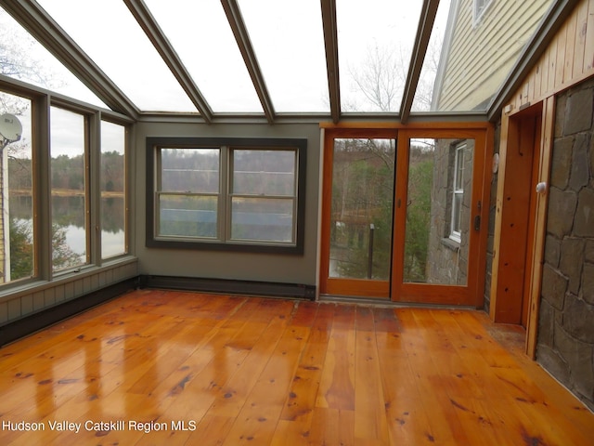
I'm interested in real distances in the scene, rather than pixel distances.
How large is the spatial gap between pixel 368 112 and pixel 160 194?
277cm

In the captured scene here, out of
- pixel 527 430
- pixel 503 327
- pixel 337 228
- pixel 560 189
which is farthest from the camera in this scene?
pixel 337 228

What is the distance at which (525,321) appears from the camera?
362cm

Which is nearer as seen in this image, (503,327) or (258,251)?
(503,327)

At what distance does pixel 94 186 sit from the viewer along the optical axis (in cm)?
401

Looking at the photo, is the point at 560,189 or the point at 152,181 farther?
the point at 152,181

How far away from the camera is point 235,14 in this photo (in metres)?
2.90

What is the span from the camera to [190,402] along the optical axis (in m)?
2.23

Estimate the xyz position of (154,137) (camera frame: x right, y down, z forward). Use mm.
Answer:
(-1769, -1054, 4672)

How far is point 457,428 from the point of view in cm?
204

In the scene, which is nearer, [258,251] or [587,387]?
[587,387]

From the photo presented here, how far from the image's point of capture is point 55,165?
3514 mm

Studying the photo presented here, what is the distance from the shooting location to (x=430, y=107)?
13.4ft

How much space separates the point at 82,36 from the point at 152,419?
3121 millimetres

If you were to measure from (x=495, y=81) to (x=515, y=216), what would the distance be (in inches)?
52.4

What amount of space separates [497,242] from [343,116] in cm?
211

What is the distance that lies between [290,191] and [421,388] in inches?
108

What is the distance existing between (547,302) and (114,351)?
10.7ft

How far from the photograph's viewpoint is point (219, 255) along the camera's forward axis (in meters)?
4.71

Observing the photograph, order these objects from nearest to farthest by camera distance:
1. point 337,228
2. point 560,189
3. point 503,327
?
point 560,189 → point 503,327 → point 337,228

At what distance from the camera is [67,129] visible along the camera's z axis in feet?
12.0

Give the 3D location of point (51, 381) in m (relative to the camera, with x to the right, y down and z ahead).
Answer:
(-1.58, 1.02, 2.43)

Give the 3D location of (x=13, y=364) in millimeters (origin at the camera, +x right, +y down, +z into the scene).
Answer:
(-2001, 999, 2656)
